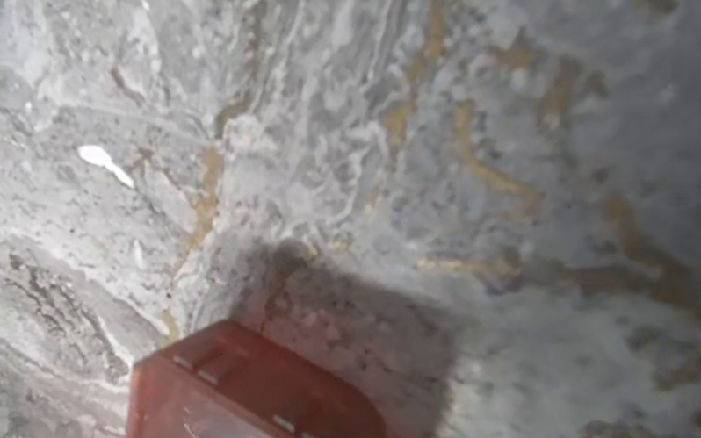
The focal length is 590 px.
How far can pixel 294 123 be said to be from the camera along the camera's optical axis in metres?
0.092

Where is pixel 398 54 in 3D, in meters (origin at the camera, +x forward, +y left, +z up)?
(0.084, -0.005, 0.019)

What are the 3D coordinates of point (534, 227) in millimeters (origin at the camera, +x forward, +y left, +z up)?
(80, -22, -2)

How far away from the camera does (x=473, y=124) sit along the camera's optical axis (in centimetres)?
8.2

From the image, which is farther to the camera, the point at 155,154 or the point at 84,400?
the point at 84,400

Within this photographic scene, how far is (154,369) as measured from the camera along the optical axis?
0.084 m

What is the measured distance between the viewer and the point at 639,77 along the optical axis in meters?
0.074

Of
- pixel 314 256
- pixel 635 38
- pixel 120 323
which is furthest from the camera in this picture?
pixel 120 323

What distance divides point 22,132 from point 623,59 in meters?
0.109

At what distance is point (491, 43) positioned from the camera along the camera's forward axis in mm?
79

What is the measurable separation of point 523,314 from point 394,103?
32 millimetres

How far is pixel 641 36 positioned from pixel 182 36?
0.064 metres

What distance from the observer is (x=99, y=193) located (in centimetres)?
11.3

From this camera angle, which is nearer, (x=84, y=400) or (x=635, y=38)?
(x=635, y=38)

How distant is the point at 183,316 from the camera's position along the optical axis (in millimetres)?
109

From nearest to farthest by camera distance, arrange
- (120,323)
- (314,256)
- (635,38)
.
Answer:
1. (635,38)
2. (314,256)
3. (120,323)

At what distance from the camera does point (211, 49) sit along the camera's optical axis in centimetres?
9.6

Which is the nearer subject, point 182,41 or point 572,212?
point 572,212

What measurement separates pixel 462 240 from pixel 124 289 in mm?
69

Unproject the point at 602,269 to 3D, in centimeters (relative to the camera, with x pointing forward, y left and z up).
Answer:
(7.8, -2.9, -0.7)

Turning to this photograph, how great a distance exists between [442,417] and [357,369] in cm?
1.5

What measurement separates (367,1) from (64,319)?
9.2cm

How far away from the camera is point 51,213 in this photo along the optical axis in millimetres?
121
